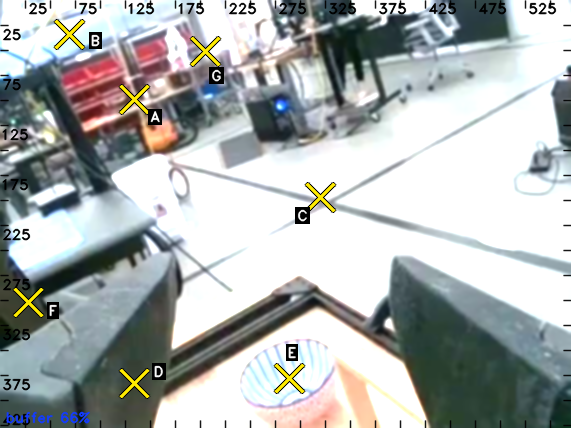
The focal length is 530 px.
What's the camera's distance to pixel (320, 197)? ~3.79 metres
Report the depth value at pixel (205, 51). ~5.91 metres
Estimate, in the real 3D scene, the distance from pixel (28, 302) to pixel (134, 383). ~0.57 metres
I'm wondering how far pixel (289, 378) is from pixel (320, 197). ~3.17 metres
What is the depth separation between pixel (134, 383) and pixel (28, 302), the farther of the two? ~0.49 metres
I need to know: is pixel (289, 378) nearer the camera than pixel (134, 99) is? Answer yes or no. Yes
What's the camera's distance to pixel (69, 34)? ~5.34 metres
